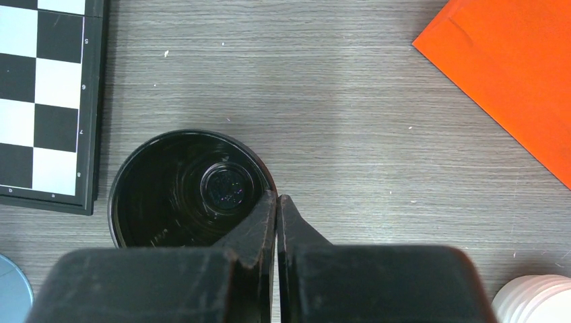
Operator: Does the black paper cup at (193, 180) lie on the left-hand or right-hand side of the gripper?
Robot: Left
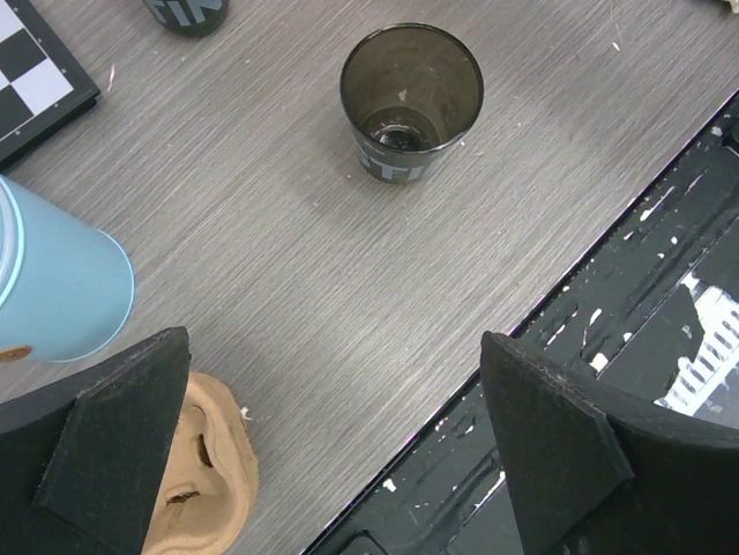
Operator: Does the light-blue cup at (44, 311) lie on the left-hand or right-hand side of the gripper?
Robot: Left
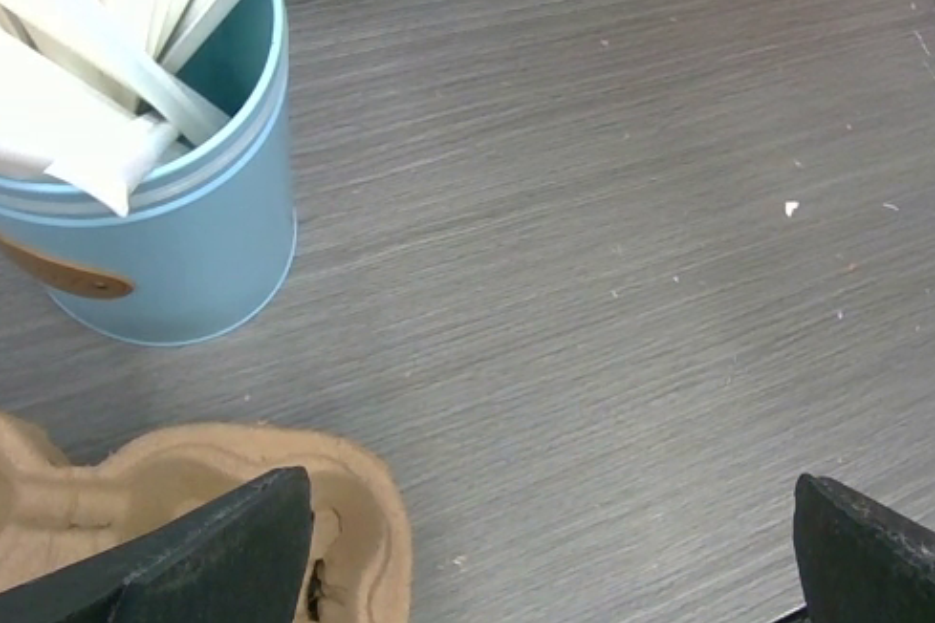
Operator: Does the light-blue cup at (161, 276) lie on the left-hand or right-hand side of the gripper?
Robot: Left
